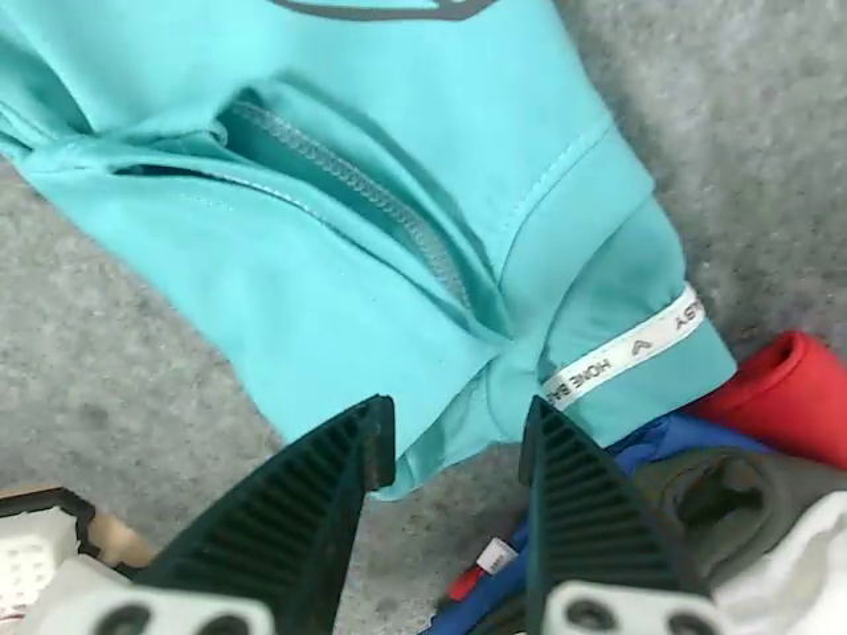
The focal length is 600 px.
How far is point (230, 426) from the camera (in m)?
0.219
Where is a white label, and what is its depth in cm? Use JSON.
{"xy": [498, 554], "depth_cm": 21.3}
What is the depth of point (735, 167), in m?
0.165
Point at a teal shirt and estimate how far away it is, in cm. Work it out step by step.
Pixel: (401, 205)
Edge pixels: (105, 248), (679, 248)
Size in pixels = 679 − 105 = 574 px
Real size ≈ 16.5 cm
Depth = focal length × real size / size in pixels = 600 × 16.5 / 574 = 17.2 cm
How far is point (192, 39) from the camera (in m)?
0.156
